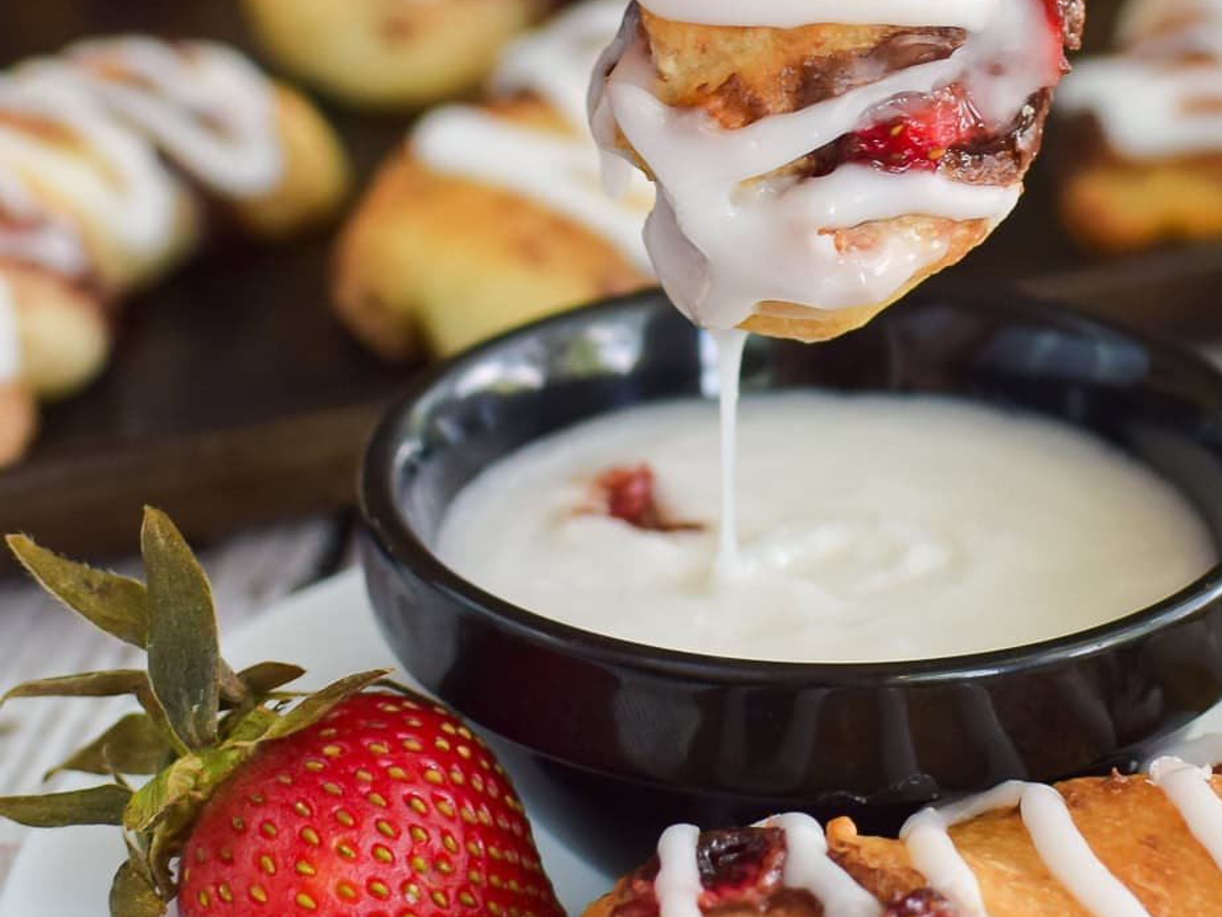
the black ceramic bowl at column 827, row 712 camera distance: 32.8 centimeters
point-to-point distance the white frosting in bowl at column 831, row 527–the black ceramic bowl at column 827, row 712: 3.8 centimeters
